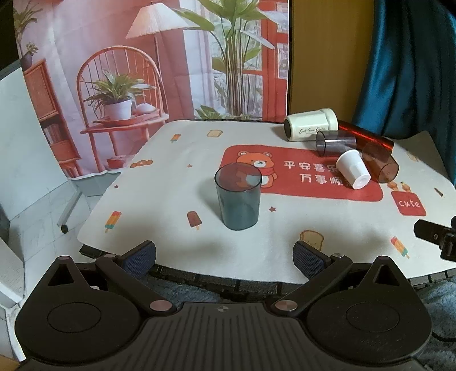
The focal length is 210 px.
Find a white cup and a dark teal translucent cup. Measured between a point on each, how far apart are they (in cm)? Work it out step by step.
White cup: pixel (353, 169), depth ≈ 37.8 cm
Dark teal translucent cup: pixel (237, 198), depth ≈ 29.4 cm
Offset in the image plane ≈ 25.3 cm
Depth offset = 37.8 - 29.4 = 8.4 cm
Total distance = √(offset in the image plane² + depth offset²) = √(25.3² + 8.4²) = 26.7 cm
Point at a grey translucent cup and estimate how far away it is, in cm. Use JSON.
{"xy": [336, 143], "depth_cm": 44.7}
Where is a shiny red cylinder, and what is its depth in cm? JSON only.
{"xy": [366, 135], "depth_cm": 45.8}
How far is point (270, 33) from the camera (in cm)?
59.7
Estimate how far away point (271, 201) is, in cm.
39.1
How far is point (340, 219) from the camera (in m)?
0.344
